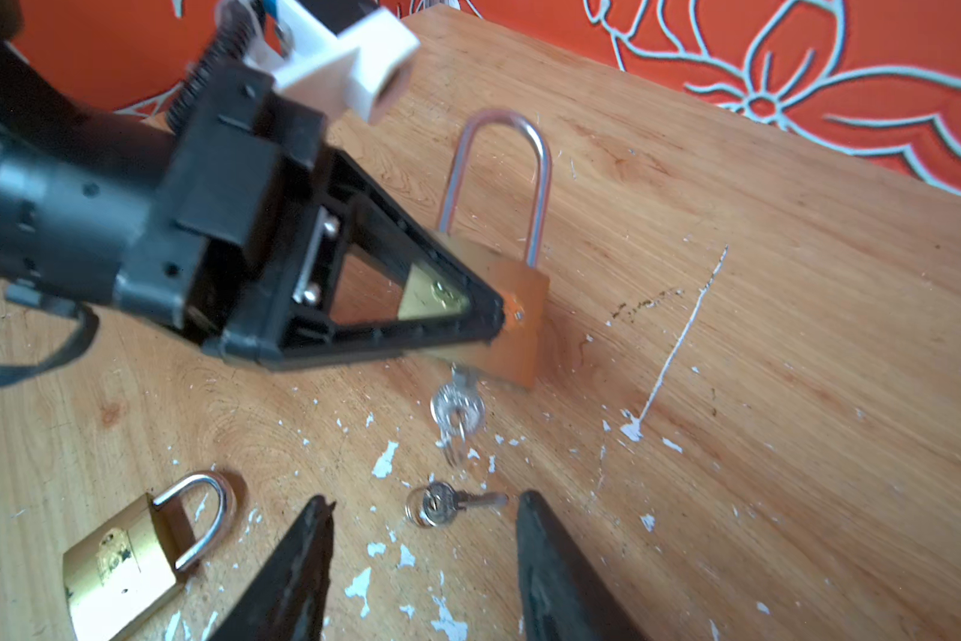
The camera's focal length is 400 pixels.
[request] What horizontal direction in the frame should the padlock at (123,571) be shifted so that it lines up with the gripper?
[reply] Right.
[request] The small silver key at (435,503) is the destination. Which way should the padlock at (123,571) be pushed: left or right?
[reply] Right.
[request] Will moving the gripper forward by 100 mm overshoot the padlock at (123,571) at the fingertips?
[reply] Yes.
